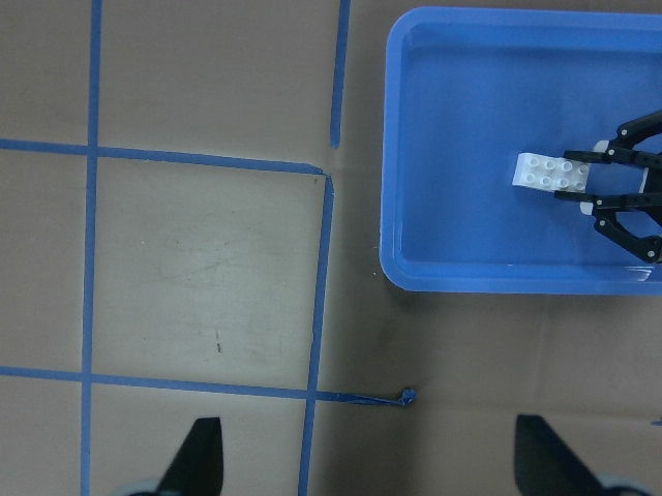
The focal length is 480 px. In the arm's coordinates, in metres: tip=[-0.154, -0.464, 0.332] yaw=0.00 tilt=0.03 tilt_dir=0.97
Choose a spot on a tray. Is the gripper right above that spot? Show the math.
Tray: at (488, 85)
Where the gripper would land: (342, 277)
Error right in the picture: about 0.147 m
Error up in the picture: about 0.190 m
Picture right, in the arm's axes = (cos(yaw), sin(yaw)) = (cos(0.00), sin(0.00)) = (1.000, 0.000)
Picture up, in the arm's axes = (-sin(yaw), cos(yaw)) = (0.000, 1.000)
Move = error right * picture right + error up * picture up = 0.147 * (1.000, 0.000) + 0.190 * (0.000, 1.000) = (0.147, 0.190) m
Goal = tip + move = (-0.154, -0.464) + (0.147, 0.190) = (-0.007, -0.274) m
Length of the move = sqrt(0.147^2 + 0.190^2) = 0.240 m
Lined up (within 0.02 m)? 0.240 >= 0.02, so no
